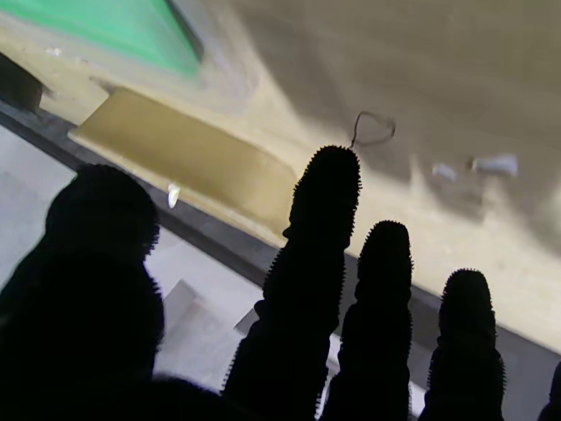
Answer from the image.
Measured point to point, the surface at <162, 144> and the surface at <185, 258> are three hundred seventy-six millimetres apart.
Weighing the surface at <205, 291> against the surface at <496, 41> for camera distance, the nearer is the surface at <496, 41>.
In camera coordinates, the surface at <162, 144> has a depth of two hundred fifty-nine millimetres.
The direct distance between the surface at <434, 74> and the surface at <173, 124> works out to two hundred two millimetres.
A straight line from the surface at <189, 307> to the surface at <205, 291> would be thirty-one millimetres long.
Seen from the camera, the surface at <189, 307> lies at a depth of five hundred seventy-six millimetres.
Checking the surface at <434, 74> against the surface at <185, 258>, the one with less depth is the surface at <434, 74>.
